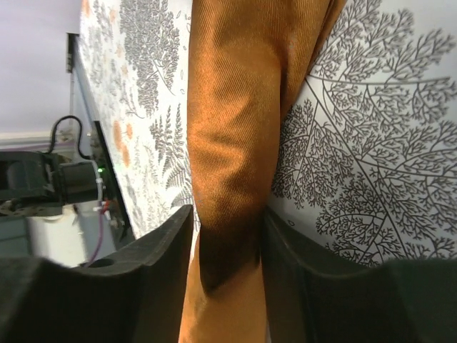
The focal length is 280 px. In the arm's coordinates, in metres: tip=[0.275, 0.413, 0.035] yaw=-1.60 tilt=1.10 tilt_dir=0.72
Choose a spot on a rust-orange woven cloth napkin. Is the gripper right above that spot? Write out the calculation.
Rust-orange woven cloth napkin: at (254, 48)
Going straight down, the gripper lands at: (252, 205)
Error right in the picture ≈ 0.028 m
Error up in the picture ≈ 0.075 m
Picture right, in the arm's axes = (cos(yaw), sin(yaw)) = (cos(-1.60), sin(-1.60)) = (-0.029, -1.000)
Picture up, in the arm's axes = (-sin(yaw), cos(yaw)) = (1.000, -0.029)
Move = error right · picture right + error up · picture up = 0.028 · (-0.029, -1.000) + 0.075 · (1.000, -0.029) = (0.074, -0.030) m
Target = tip + move = (0.275, 0.413) + (0.074, -0.030) = (0.349, 0.383) m
Length of the move = √(0.074² + (-0.030)²) = 0.080 m
Lined up (within 0.02 m)? 0.080 ≥ 0.02, so no
